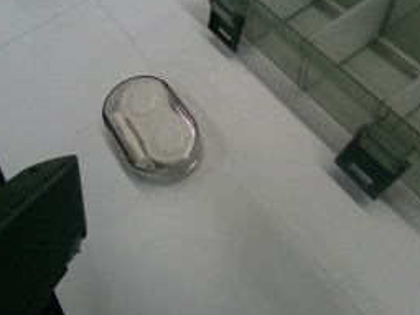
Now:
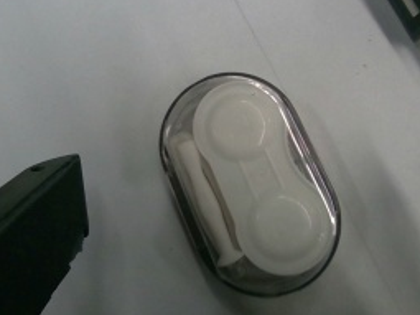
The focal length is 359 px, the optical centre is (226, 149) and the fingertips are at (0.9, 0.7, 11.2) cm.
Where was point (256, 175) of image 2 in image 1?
[153, 120]
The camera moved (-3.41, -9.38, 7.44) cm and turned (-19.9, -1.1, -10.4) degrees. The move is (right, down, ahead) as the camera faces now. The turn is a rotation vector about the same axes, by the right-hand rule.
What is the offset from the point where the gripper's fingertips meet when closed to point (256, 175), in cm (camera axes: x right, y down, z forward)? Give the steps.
Same point in image 1: (153, 120)
Lens distortion: small
Corrected for the turn = (153, 120) rotated by (19.9, 1.1, 10.4) degrees = (172, -28)
Shift in y = -28 - 175 = -203 px
Pixels from centre = -28 - 149 = -177 px
Depth = (focal length * move down - pixels from centre * move ahead) / shift = (359 * (-9.38) - (-177) * 7.44) / (-203) = (-3367.42 - (-1316.88)) / (-203) = -2050.54 / (-203) = 10.1 cm
Right of the camera = (x - centre x) * depth / focal length = (256 - 226) * 10.1 / 359 = 0.8 cm
Down from the camera = (y - centre y) * depth / focal length = (175 - 149) * 10.1 / 359 = 0.7 cm
Offset = (right, down, depth) - fingertips = (0.8, 0.7, 10.1) - (0.9, 0.7, 11.2) = (-0.1, 0.0, -1.1) cm
Between the fingers? yes
